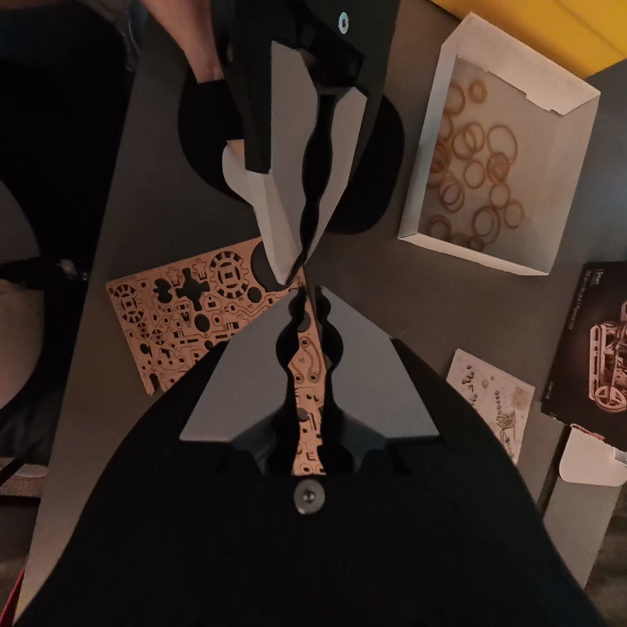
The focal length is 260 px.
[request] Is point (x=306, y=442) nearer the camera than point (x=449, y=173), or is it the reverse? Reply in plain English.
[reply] The closer one is point (x=306, y=442).
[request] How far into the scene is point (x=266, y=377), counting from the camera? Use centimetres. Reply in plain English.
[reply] It's about 8.1 cm away.
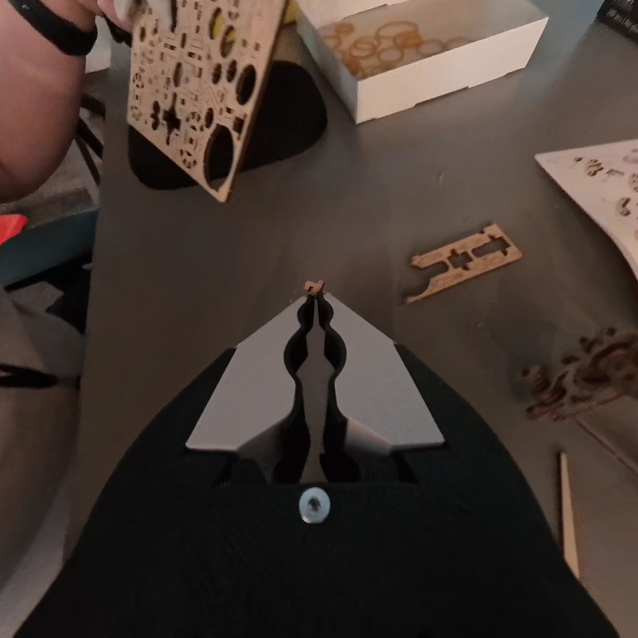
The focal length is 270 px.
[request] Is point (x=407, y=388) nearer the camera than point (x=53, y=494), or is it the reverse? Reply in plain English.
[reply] The closer one is point (x=407, y=388).
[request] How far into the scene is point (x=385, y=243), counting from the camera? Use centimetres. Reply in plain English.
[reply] It's about 19.4 cm away.
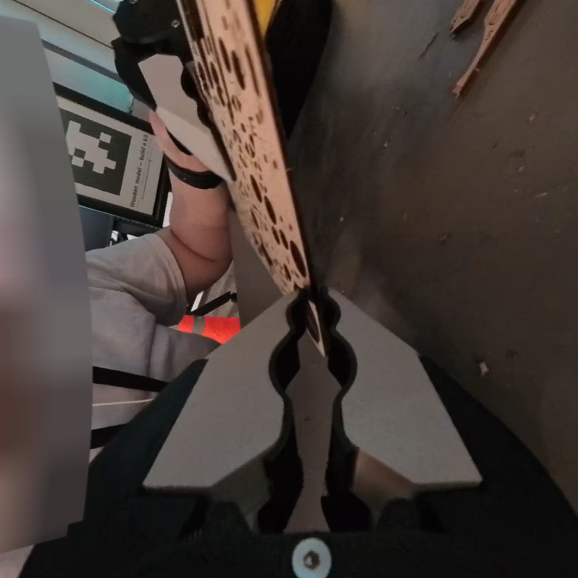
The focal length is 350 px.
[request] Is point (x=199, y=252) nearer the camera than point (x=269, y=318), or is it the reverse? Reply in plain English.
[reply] The closer one is point (x=269, y=318).
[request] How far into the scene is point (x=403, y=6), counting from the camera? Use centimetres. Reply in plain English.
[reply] It's about 17.8 cm away.
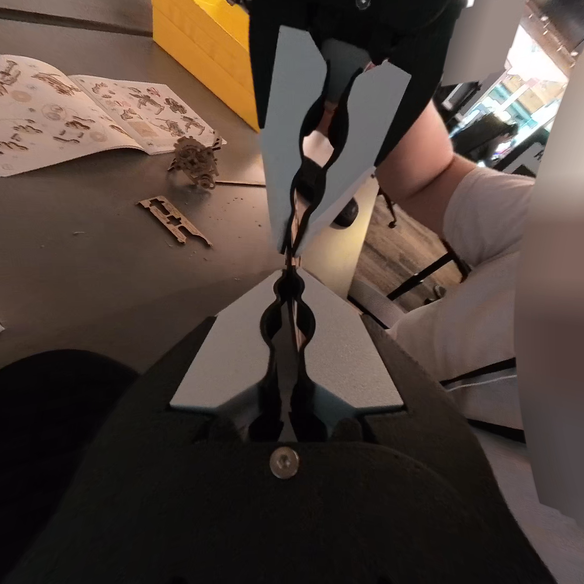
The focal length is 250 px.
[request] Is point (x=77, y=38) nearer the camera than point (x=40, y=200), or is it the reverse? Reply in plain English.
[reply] The closer one is point (x=40, y=200).
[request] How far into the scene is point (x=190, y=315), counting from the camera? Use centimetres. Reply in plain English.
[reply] It's about 23.9 cm away.
